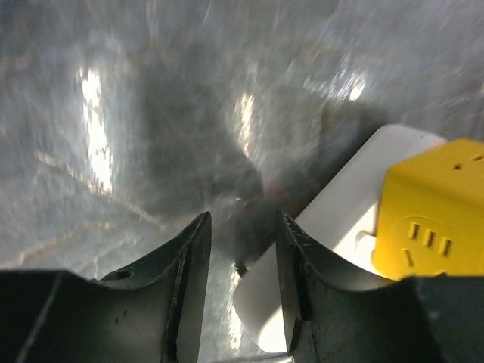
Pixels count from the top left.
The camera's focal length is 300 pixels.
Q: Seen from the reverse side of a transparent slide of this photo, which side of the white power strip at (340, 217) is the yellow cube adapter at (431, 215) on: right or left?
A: left
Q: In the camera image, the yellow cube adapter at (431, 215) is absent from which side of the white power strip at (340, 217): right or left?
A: left
